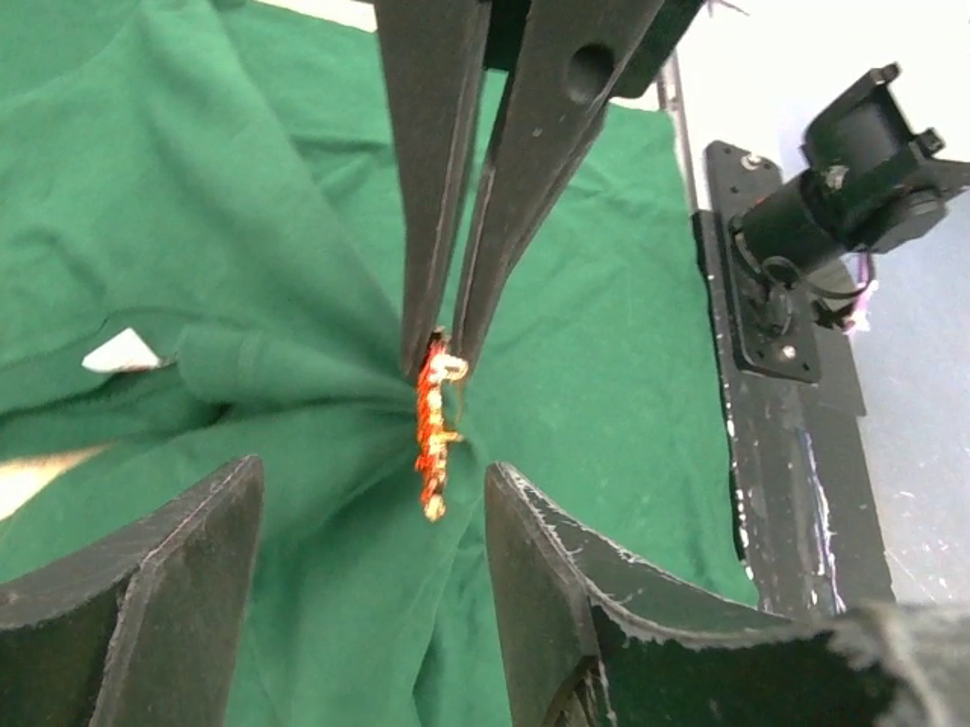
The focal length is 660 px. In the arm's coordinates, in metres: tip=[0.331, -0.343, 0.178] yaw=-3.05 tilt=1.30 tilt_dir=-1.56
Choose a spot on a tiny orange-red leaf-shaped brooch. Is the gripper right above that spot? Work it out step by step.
Tiny orange-red leaf-shaped brooch: at (443, 370)
Spot straight below the gripper: (277, 574)
Error right in the image ≈ 0.011 m
Error up in the image ≈ 0.019 m
Image right, in the arm's axes = (cos(yaw), sin(yaw)) = (cos(-3.05), sin(-3.05)) = (-0.996, -0.091)
Image up, in the arm's axes = (-sin(yaw), cos(yaw)) = (0.091, -0.996)
Move = error right * image right + error up * image up = 0.011 * (-0.996, -0.091) + 0.019 * (0.091, -0.996) = (-0.009, -0.020) m
Target = tip + move = (0.331, -0.343) + (-0.009, -0.020) = (0.322, -0.363) m
Distance to move = sqrt((-0.009)^2 + (-0.020)^2) = 0.022 m
Lined up (within 0.02 m)? 0.022 >= 0.02, so no
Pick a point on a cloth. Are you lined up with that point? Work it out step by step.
Cloth: at (82, 173)
Spot straight below the gripper: (277, 574)
Error right in the image ≈ -0.115 m
Error up in the image ≈ 0.182 m
Image right, in the arm's axes = (cos(yaw), sin(yaw)) = (cos(-3.05), sin(-3.05)) = (-0.996, -0.091)
Image up, in the arm's axes = (-sin(yaw), cos(yaw)) = (0.091, -0.996)
Move = error right * image right + error up * image up = -0.115 * (-0.996, -0.091) + 0.182 * (0.091, -0.996) = (0.131, -0.171) m
Target = tip + move = (0.331, -0.343) + (0.131, -0.171) = (0.462, -0.514) m
Distance to move = sqrt(0.131^2 + (-0.171)^2) = 0.215 m
Lined up (within 0.02 m)? 0.215 >= 0.02, so no
